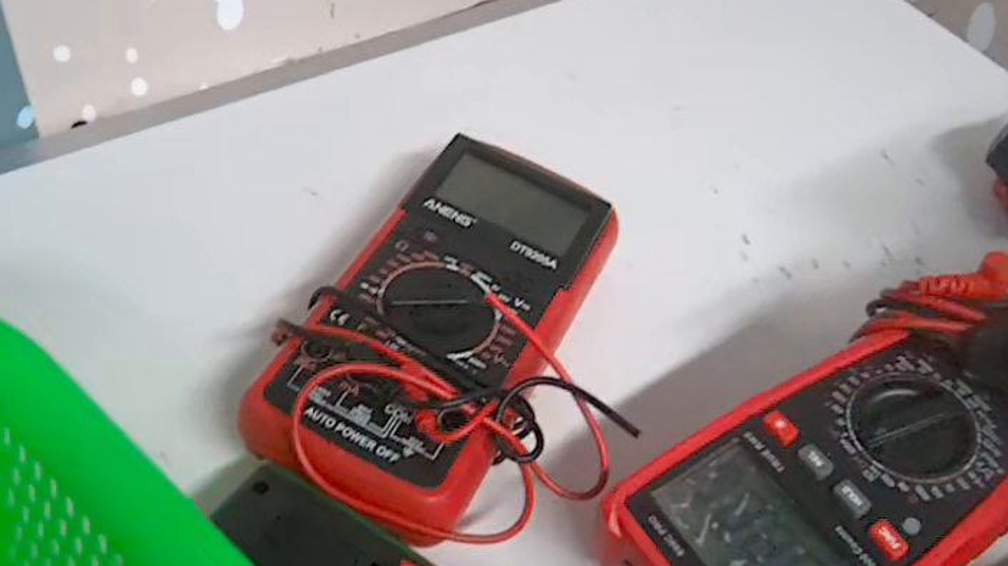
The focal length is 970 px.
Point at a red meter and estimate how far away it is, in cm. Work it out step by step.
Position in the image: (457, 296)
Endpoints: (340, 278), (519, 378)
Size in the image = sqrt((519 - 340)**2 + (378 - 278)**2) = 205 px
True size ~ 7.8 cm
Distance from the camera = focal length * true size / size in the image = 970 * 7.8 / 205 = 36.9 cm
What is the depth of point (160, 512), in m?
0.241
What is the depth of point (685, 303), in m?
0.441
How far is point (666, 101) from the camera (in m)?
0.534
